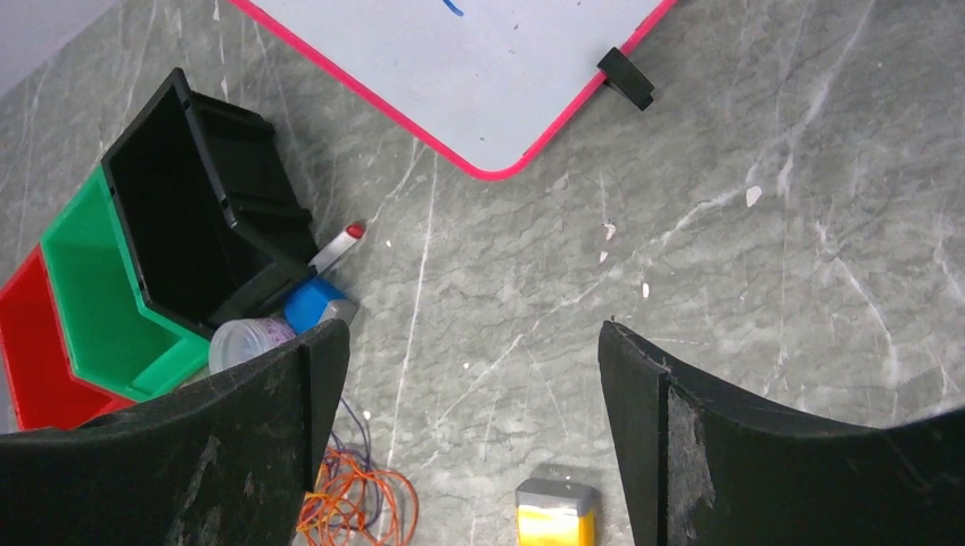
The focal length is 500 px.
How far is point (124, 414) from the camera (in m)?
0.08
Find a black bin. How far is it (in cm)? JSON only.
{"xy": [222, 249], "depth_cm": 44.8}
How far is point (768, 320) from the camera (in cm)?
25.6
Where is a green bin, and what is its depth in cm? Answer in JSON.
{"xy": [135, 353], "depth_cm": 46.2}
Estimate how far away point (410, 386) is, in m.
0.36
